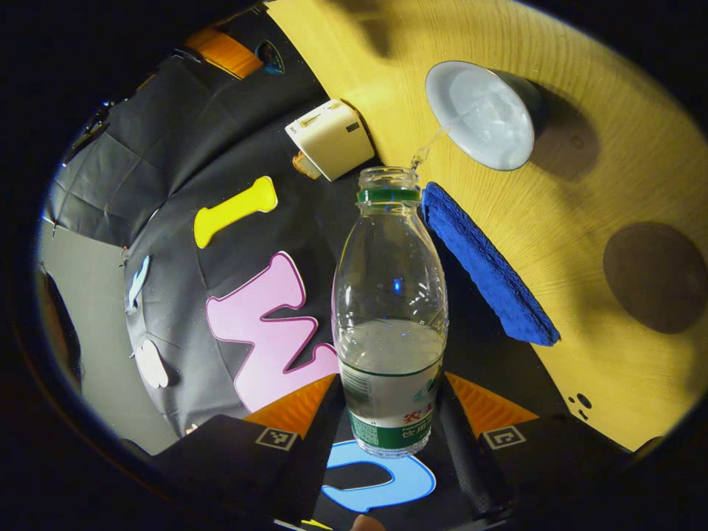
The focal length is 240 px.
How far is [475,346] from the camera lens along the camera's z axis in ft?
1.227

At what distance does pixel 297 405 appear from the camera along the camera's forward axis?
0.101m

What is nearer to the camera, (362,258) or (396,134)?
(362,258)

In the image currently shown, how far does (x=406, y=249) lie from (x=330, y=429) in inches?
4.24

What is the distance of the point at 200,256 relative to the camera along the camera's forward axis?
0.600m

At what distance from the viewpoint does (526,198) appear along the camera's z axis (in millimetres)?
154

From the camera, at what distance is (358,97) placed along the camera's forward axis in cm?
37.0

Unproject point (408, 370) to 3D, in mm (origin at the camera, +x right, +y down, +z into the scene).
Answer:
(23, 54, 96)

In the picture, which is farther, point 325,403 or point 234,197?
point 234,197

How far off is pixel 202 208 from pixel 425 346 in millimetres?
850

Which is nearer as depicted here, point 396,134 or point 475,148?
point 475,148

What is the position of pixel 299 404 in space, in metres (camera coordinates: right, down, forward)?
(-0.031, 0.080, 0.102)

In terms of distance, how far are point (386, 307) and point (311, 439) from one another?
75 millimetres

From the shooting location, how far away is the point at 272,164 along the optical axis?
0.663 m

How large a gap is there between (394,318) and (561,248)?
0.166m

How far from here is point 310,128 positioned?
438 mm

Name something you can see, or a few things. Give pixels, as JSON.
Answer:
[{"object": "round dark-brown coaster", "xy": [656, 278]}, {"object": "deep-blue folded towel", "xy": [487, 265]}]

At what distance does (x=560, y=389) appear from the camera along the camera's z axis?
0.273m
